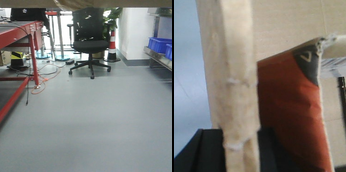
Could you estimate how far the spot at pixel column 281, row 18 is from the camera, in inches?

~11.0 inches

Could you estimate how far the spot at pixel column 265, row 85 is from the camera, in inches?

~6.6 inches

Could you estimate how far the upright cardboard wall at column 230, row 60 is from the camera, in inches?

~3.1 inches

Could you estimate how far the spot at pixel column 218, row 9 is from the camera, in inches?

~3.1 inches

